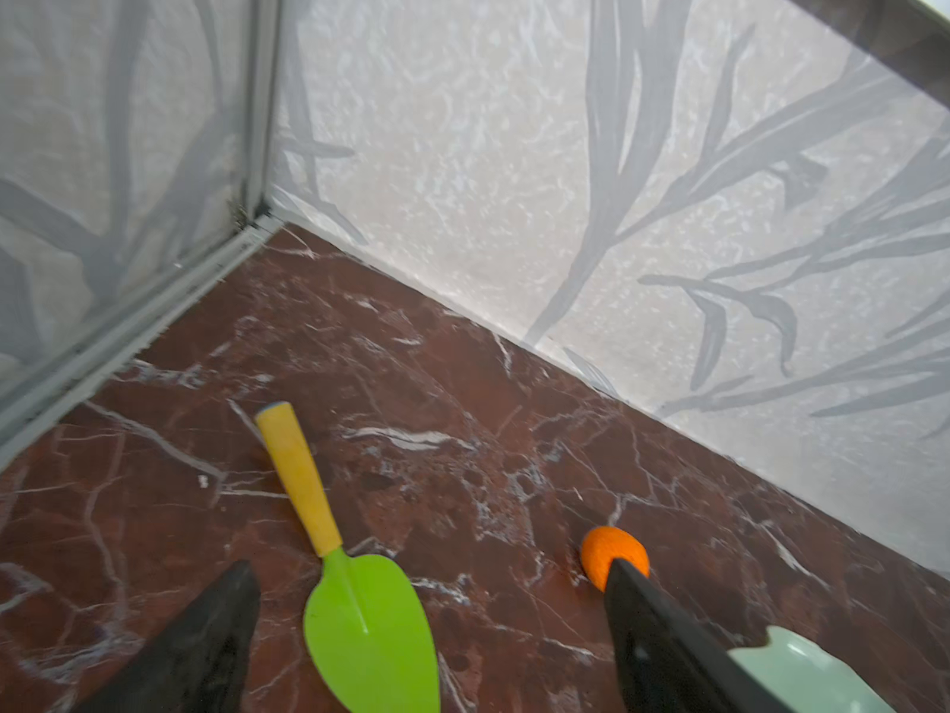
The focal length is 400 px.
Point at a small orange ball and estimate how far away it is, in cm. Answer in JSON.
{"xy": [608, 545], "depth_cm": 32.2}
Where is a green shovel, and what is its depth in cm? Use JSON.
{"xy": [370, 647], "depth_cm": 24.7}
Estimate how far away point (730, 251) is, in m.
0.410
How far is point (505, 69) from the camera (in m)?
0.367
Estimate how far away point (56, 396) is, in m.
0.287
